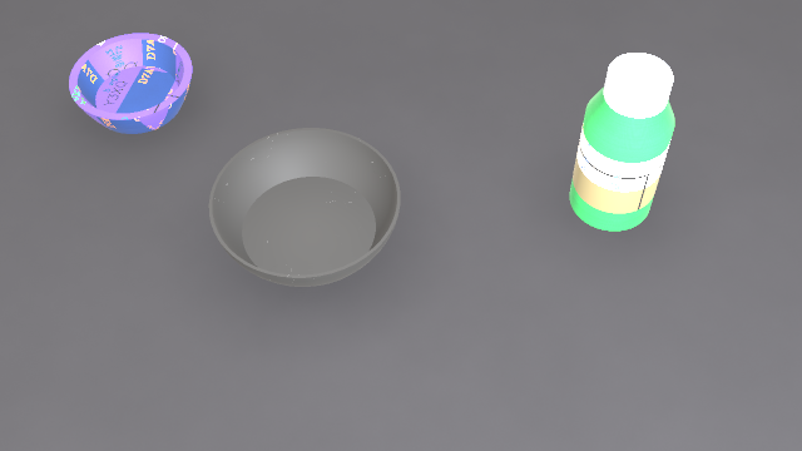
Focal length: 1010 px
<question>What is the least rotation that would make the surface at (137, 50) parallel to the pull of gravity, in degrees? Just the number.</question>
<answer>21</answer>
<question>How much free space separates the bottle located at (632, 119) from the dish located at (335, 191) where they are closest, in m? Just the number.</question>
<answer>0.091</answer>
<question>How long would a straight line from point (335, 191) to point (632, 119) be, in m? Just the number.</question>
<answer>0.160</answer>
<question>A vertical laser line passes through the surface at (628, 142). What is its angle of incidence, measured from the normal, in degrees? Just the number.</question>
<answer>65</answer>
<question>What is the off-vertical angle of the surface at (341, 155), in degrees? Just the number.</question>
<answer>27</answer>
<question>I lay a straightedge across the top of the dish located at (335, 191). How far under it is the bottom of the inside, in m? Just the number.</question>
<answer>0.024</answer>
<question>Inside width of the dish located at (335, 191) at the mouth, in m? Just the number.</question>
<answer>0.091</answer>
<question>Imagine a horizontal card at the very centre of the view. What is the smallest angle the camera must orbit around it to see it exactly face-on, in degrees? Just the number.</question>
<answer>37</answer>
